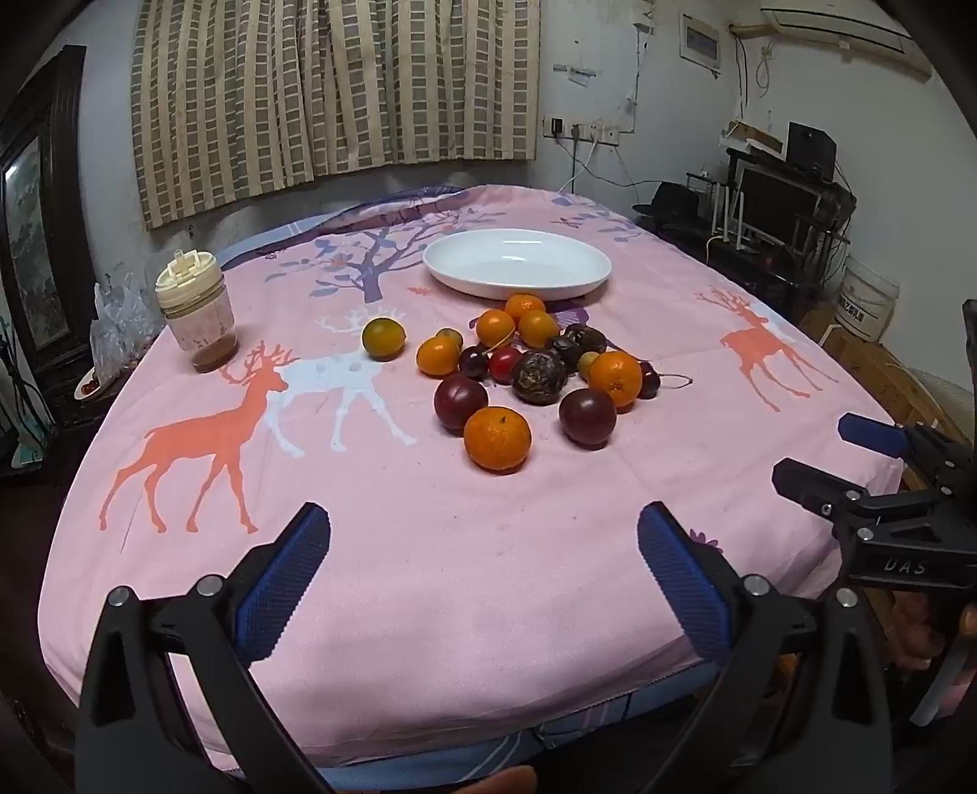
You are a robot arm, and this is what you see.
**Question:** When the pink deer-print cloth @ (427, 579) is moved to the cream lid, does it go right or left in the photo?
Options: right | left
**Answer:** left

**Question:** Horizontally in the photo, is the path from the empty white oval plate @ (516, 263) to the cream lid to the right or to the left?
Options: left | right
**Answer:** left

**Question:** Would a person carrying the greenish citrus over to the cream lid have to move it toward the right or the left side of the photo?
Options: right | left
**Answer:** left

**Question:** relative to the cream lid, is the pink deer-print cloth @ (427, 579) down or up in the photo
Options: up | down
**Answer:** down

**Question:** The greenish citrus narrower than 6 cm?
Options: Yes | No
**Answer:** Yes

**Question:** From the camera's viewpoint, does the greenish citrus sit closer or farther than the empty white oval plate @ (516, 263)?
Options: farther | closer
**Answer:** closer

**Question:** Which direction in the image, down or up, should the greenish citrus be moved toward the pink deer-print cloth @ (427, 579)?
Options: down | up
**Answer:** down

